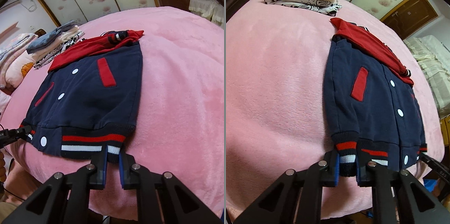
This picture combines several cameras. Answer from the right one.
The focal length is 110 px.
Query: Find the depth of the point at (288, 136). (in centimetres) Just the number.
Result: 8.6
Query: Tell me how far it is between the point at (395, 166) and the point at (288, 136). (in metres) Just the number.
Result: 0.156
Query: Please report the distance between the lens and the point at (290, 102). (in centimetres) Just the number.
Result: 9.7
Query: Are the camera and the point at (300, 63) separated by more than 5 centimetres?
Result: yes
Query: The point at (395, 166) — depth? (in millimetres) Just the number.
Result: 134
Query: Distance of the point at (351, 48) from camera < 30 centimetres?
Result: yes
